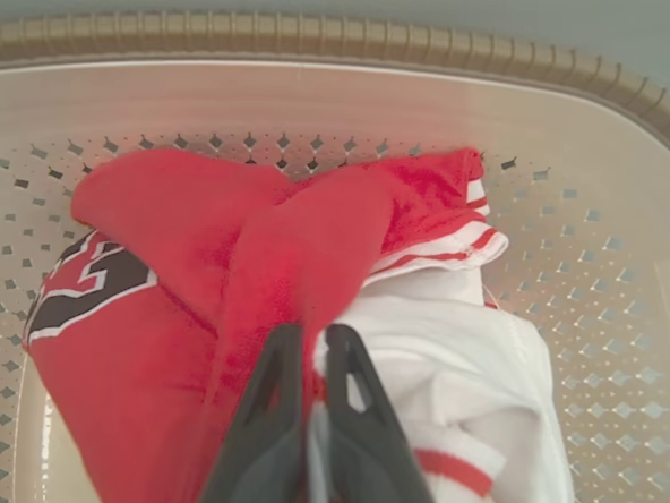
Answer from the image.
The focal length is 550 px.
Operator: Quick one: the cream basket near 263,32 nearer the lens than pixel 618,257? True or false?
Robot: True.
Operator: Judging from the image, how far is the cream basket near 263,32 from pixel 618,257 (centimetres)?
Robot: About 11.7 centimetres.
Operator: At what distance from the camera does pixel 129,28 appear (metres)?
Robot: Roughly 0.132 metres.
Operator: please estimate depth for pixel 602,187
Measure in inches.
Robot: It's 6.4 inches away.
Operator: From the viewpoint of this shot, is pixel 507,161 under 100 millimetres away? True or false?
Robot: False.
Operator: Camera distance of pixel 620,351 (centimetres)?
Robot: Pixel 620,351 sits about 16.2 centimetres away.
